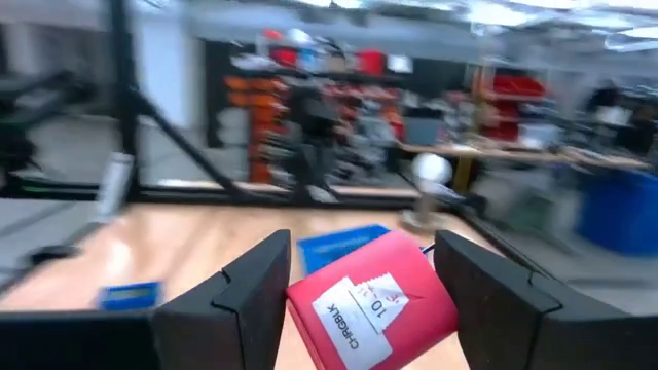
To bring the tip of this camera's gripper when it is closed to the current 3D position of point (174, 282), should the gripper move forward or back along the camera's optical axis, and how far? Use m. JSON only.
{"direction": "forward", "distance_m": 0.336}

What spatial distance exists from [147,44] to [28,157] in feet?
12.800

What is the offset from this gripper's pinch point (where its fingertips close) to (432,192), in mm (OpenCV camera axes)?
(191, -7, 551)

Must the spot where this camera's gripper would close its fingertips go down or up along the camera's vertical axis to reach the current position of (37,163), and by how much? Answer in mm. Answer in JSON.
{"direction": "up", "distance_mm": 68}

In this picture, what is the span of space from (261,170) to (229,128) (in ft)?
1.496

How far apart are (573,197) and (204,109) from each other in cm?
383.6

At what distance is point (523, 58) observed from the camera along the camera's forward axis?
3.834m

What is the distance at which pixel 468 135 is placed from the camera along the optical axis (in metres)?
2.574

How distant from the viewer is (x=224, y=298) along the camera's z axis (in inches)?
2.48

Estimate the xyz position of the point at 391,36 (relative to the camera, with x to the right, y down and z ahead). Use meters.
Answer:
(0.701, -1.739, 3.843)

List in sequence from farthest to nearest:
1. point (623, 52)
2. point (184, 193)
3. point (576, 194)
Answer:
point (623, 52)
point (576, 194)
point (184, 193)

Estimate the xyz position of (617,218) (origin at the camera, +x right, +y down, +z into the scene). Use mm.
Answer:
(2111, 233, 2430)

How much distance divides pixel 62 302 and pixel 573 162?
109.33 inches

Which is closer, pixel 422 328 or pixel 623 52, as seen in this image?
pixel 422 328

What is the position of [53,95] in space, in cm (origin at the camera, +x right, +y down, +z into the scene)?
(-63.1, -20.9, 75.3)

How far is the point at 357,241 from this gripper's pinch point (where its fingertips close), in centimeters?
40.9

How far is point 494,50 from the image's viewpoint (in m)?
3.839

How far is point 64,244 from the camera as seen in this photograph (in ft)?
1.693

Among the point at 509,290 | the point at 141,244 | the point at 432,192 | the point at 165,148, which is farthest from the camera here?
the point at 165,148

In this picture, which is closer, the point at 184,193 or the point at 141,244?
the point at 141,244

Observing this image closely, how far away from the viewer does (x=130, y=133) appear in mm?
666

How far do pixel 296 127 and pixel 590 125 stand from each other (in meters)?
3.825

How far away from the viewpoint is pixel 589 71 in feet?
12.554

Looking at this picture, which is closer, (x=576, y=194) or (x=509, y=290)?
(x=509, y=290)

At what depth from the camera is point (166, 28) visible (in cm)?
383.8

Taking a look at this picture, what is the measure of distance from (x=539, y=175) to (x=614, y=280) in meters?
0.958

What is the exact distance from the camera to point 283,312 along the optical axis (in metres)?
0.093
